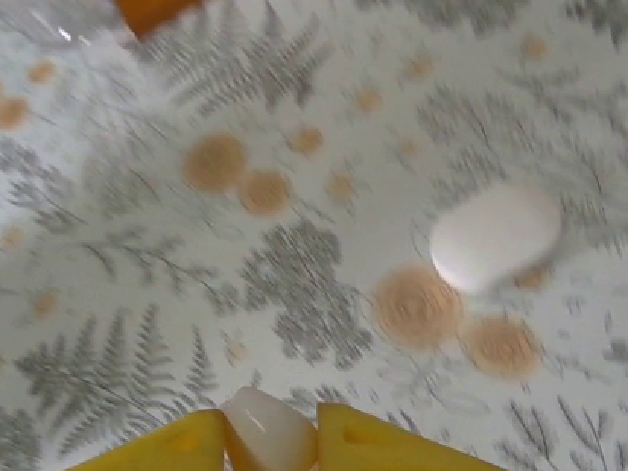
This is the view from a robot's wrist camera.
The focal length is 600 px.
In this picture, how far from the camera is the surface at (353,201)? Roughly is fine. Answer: 32 cm.
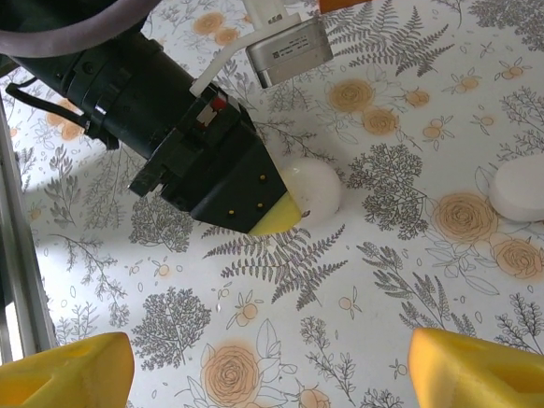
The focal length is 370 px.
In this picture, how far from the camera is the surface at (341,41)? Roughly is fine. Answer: 37 cm.
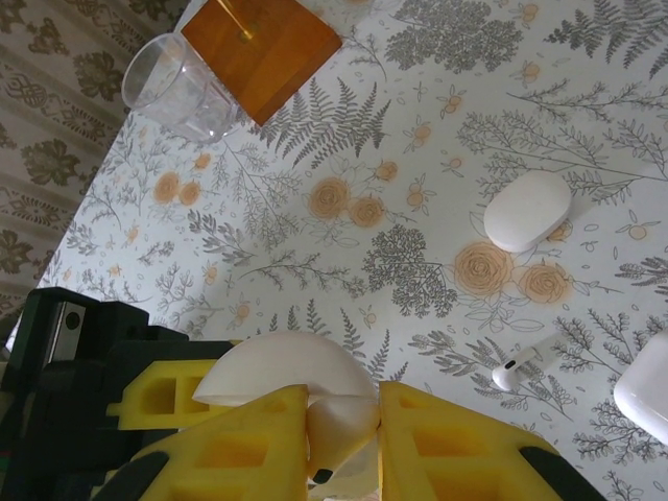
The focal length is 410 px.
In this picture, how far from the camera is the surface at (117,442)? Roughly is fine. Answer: 12 cm.
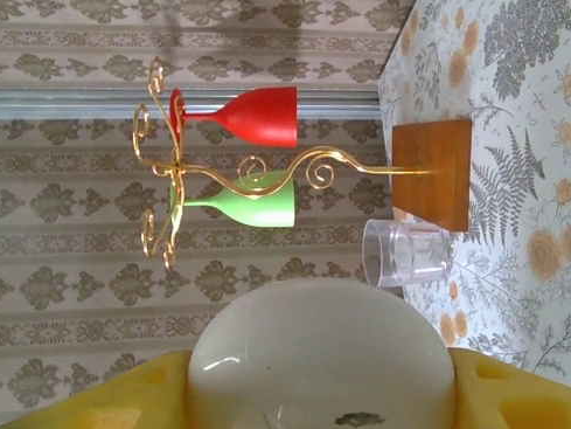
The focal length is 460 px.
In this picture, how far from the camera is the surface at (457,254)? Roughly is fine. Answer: 51 cm.
